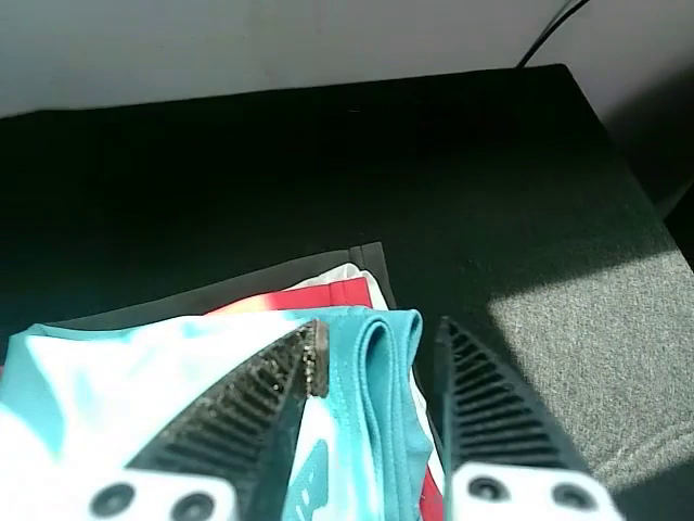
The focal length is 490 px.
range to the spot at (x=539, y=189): 36.6 cm.
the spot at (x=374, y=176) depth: 34.1 cm.
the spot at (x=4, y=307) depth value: 25.7 cm.
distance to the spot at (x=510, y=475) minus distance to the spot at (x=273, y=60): -25.0 cm.
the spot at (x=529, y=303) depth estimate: 32.2 cm.
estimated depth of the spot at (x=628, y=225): 36.8 cm.
